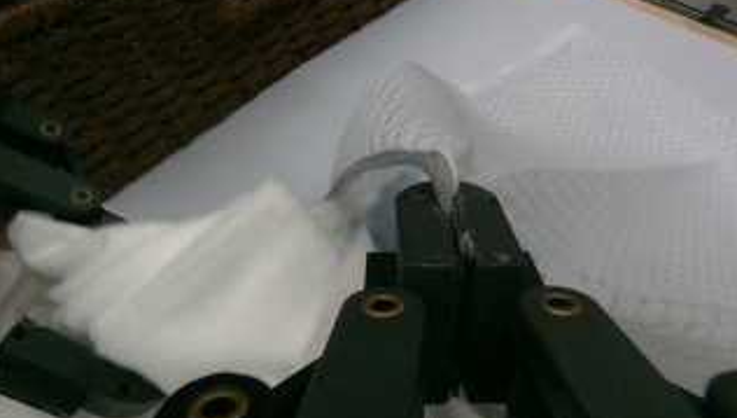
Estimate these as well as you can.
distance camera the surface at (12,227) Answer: Depth: 0.15 meters.
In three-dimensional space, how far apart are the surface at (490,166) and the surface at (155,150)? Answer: roughly 0.21 meters
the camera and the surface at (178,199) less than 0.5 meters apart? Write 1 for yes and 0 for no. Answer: 1
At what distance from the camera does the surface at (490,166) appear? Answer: Its depth is about 0.28 meters.
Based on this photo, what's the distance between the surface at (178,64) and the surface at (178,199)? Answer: Straight line: 0.08 meters.
